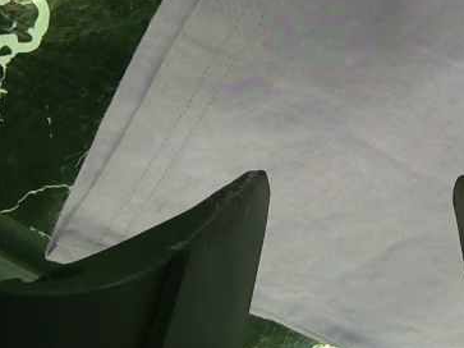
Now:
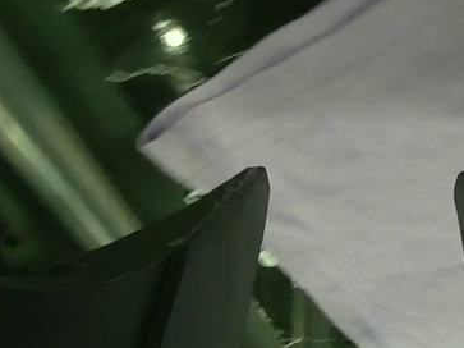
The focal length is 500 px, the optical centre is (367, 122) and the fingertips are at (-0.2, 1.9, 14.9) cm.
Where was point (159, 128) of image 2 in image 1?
[58, 232]
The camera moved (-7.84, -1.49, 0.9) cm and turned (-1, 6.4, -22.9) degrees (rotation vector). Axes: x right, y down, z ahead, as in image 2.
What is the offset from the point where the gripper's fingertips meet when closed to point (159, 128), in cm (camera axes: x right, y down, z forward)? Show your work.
Same point in image 1: (58, 232)
Lens distortion: small
With the camera's turn undone = (58, 232) rotated by (1, -6.4, 22.9) degrees = (-42, 81)
Shift in x = -42 - 159 = -201 px
Pixels from centre = -42 - 367 = -409 px
Depth = (focal length × move right - pixels from centre × move ahead) / shift = (500 × (-7.84) - (-409) × 0.9) / (-201) = (-3920 - (-368.1)) / (-201) = -3551.9 / (-201) = 17.7 cm
Right of the camera = (x - centre x) × depth / focal length = (159 - 367) × 17.7 / 500 = -7.4 cm
Down from the camera = (y - centre y) × depth / focal length = (128 - 122) × 17.7 / 500 = 0.2 cm
From the fingertips = (right, down, depth) - fingertips = (-7.4, 0.2, 17.7) - (-0.2, 1.9, 14.9) = (-7.2, -1.7, 2.8) cm
Between the fingers? no
